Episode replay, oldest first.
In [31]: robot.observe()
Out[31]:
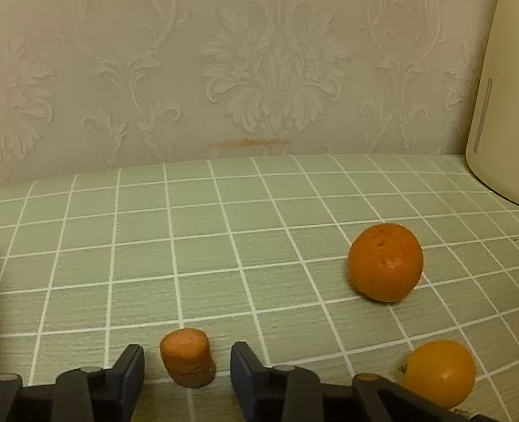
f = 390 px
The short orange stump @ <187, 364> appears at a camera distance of 14 cm.
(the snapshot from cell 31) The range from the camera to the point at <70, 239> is 23 cm.
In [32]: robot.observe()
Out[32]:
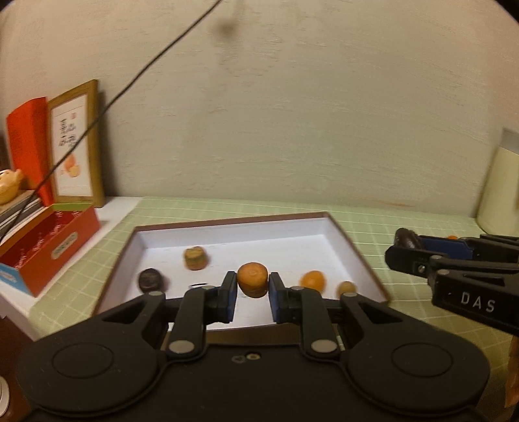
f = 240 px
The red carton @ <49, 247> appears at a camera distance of 30 cm.
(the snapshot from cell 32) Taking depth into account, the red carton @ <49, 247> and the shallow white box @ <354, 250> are 50 cm apart.
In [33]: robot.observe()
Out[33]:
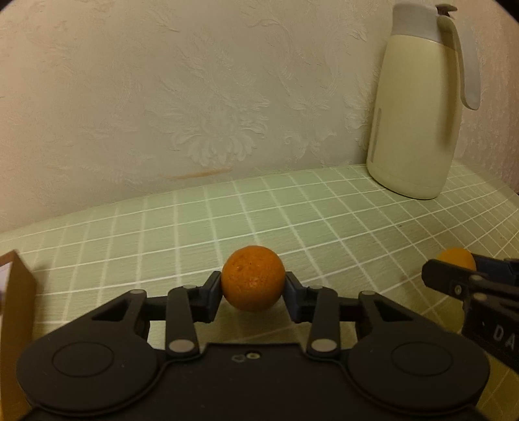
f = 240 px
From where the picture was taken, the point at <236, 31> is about 23 cm away.
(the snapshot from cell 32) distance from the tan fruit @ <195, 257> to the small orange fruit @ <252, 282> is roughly 21 cm
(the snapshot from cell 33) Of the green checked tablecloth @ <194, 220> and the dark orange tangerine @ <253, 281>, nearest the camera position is the dark orange tangerine.
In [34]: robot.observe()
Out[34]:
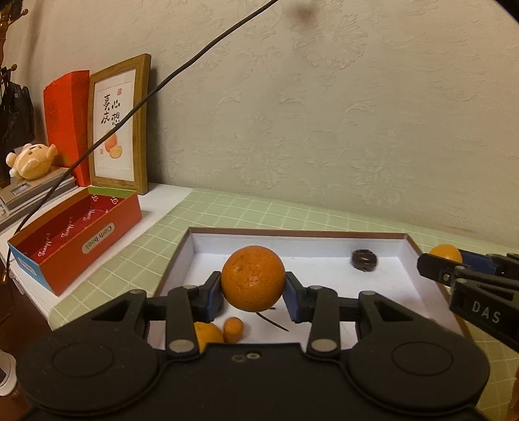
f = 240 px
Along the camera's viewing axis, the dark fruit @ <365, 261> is 31 cm out.
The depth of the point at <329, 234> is 33 cm.
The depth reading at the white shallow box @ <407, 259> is 30 cm.
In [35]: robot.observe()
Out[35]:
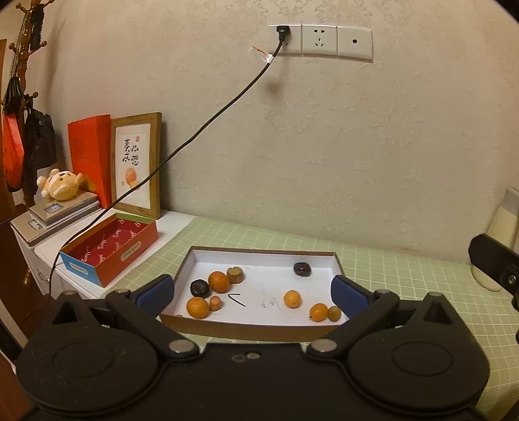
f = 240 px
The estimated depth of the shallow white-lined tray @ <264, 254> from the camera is 53 cm.
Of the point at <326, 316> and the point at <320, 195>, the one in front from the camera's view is the point at <326, 316>.
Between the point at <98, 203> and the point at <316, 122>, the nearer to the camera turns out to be the point at <316, 122>.
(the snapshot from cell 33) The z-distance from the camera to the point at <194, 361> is 5 cm.
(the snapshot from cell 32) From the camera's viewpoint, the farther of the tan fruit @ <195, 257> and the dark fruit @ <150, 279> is the tan fruit.
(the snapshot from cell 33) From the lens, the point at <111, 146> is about 26 cm away.
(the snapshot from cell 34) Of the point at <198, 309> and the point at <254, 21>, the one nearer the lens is the point at <198, 309>.
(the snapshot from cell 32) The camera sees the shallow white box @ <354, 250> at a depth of 31 cm.
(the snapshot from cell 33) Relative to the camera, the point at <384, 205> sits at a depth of 27 cm.
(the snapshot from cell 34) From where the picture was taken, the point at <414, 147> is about 38 cm away.
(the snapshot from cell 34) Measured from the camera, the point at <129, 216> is 40 cm away.
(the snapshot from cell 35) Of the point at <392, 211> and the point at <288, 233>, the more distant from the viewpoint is the point at <288, 233>.
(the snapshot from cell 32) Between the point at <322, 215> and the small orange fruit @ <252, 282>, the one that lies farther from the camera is the point at <322, 215>.
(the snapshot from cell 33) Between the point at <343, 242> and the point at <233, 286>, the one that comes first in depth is the point at <233, 286>.
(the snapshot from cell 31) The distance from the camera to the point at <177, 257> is 23 cm.
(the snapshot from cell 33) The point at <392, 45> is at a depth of 21 cm.
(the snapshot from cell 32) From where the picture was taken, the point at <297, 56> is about 41 cm away.
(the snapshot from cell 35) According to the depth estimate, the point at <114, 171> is 79 cm from the camera.
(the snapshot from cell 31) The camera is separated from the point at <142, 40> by 29 cm.
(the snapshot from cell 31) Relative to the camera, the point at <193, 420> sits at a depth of 14 cm.
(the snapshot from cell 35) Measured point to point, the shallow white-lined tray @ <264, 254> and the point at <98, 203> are 72 cm apart.
